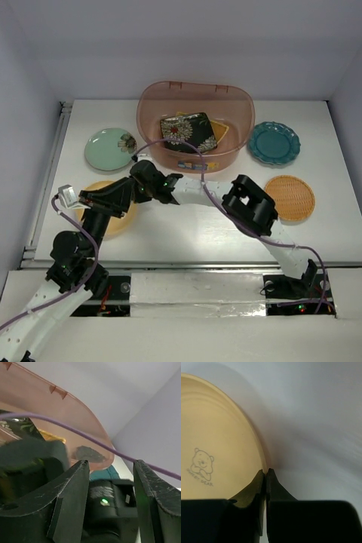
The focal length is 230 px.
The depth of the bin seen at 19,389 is 630 millimetres.
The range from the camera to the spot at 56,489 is 96 millimetres.
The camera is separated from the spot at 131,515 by 228 millimetres.
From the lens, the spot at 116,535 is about 228 millimetres away.
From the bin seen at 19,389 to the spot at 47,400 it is 83 millimetres.
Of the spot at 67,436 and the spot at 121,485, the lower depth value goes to the spot at 121,485.
